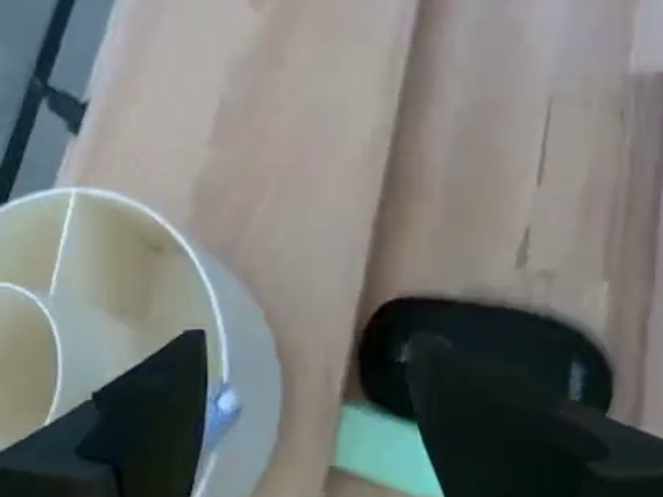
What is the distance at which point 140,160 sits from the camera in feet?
1.099

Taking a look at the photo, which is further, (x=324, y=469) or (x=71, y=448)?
(x=324, y=469)

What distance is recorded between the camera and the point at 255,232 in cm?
30.0

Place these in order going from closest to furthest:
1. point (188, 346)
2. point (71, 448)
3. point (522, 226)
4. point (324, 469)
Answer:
point (71, 448) < point (188, 346) < point (324, 469) < point (522, 226)

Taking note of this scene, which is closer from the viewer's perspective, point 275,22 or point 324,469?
point 324,469

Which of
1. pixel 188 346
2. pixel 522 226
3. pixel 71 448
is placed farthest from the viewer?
pixel 522 226

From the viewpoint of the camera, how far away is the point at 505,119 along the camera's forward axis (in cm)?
34.3

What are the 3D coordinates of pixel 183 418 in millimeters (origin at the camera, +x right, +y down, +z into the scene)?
(-22, 26, 78)

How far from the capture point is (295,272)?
0.287 metres

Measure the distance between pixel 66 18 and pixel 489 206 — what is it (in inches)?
63.87

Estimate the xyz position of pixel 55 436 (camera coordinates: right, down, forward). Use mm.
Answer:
(-33, 23, 59)

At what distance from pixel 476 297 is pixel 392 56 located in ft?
0.481

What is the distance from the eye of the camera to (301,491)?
0.812 feet

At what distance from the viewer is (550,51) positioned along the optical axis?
0.352 meters

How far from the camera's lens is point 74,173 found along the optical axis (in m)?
0.344

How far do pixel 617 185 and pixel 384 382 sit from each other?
0.562 ft

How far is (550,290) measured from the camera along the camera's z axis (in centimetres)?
30.3

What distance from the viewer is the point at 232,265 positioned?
29.6 cm

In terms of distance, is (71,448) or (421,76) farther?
(421,76)

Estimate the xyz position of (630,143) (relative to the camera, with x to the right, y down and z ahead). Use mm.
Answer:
(167, -58, 323)

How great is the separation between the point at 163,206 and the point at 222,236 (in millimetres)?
48

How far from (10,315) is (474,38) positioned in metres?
0.322

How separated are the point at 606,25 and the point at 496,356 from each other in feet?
0.733
